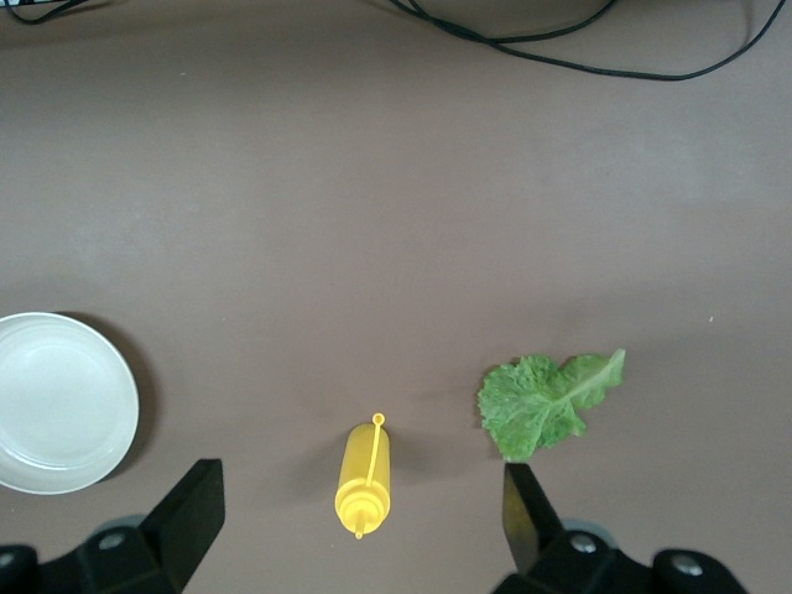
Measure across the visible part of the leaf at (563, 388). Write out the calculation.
True size ≈ 16.5 cm
Opposite edges: (484, 426), (622, 362)
Size in pixels = sqrt((622 - 484)^2 + (426 - 362)^2) = 152 px
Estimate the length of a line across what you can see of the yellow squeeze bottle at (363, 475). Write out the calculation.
True size ≈ 4.4 cm
Opposite edges: (341, 476), (389, 475)
Size in pixels = sqrt((389 - 341)^2 + (476 - 475)^2) = 48 px
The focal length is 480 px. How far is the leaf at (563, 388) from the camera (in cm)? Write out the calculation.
Depth = focal length * true size / size in pixels = 480 * 16.5 / 152 = 52.1 cm
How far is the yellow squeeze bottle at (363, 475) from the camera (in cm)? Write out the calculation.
Depth = focal length * true size / size in pixels = 480 * 4.4 / 48 = 44.0 cm
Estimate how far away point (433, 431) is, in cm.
55.2
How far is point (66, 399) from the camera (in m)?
0.52
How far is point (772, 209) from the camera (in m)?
0.54
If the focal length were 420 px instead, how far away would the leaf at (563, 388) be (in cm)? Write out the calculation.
Depth = focal length * true size / size in pixels = 420 * 16.5 / 152 = 45.6 cm
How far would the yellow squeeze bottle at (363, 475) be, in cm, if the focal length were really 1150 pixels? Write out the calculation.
Depth = focal length * true size / size in pixels = 1150 * 4.4 / 48 = 105.4 cm
